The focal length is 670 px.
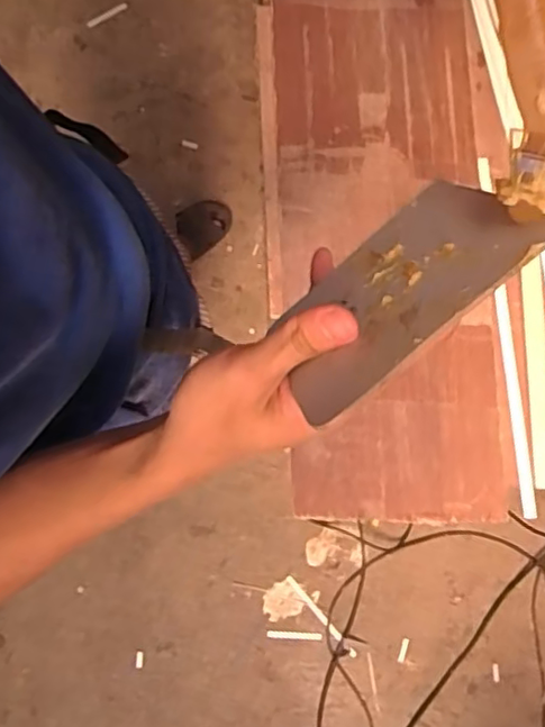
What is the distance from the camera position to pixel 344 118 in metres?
0.668

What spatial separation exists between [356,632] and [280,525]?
0.276 meters

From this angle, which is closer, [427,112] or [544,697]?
[427,112]

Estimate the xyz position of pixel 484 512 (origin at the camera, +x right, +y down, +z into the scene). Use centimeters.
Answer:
(20.0, 14.0, 62.9)

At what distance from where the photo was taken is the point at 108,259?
492mm

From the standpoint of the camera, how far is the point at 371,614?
56.96 inches

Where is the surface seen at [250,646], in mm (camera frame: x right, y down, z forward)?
(-48, 603, 1438)

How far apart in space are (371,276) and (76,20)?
1583 mm

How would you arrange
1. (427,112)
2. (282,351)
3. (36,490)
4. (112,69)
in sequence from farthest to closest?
(112,69), (427,112), (36,490), (282,351)

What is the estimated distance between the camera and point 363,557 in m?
1.464

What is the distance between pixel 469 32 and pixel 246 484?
104.2 centimetres

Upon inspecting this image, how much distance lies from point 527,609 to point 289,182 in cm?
120.2

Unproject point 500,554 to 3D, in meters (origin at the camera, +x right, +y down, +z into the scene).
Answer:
(0.502, 0.420, 1.477)

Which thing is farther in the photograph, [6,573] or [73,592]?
[73,592]

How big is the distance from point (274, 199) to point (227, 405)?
0.404 metres

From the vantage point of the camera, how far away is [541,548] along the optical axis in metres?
1.469

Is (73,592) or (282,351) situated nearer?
(282,351)

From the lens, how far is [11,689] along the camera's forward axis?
1.469 m

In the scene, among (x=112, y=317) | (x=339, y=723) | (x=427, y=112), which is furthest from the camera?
(x=339, y=723)

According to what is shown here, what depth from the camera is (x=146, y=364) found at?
23.95 inches

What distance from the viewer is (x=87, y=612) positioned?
145.5 centimetres

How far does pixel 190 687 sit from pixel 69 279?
4.095 feet

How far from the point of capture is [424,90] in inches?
26.64
